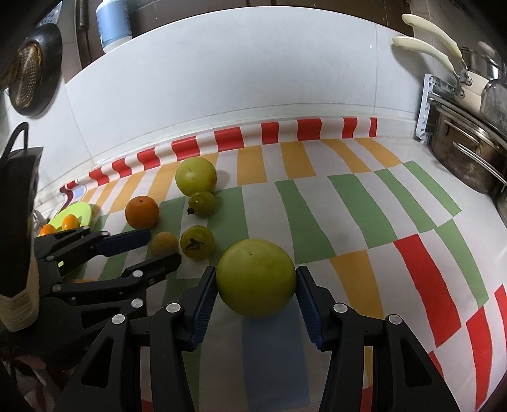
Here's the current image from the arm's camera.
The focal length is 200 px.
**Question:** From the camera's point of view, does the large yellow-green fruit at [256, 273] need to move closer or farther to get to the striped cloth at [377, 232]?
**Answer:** Farther

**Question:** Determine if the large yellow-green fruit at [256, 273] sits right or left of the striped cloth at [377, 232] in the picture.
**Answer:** Left

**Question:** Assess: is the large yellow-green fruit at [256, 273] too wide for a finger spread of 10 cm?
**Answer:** No

